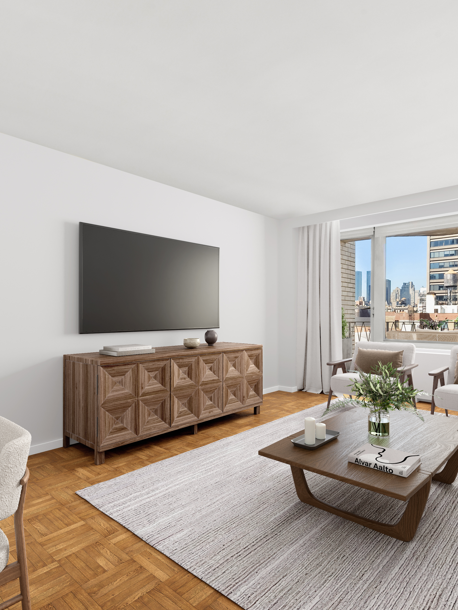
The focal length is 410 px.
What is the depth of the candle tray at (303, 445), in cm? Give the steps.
Edges: (291, 441), (339, 432)
True size ≈ 29.9 cm
Size in pixels = √((339 − 291)² + (441 − 432)²) = 49 px
Distance from the camera = focal length × true size / size in pixels = 410 × 29.9 / 49 = 250.2 cm
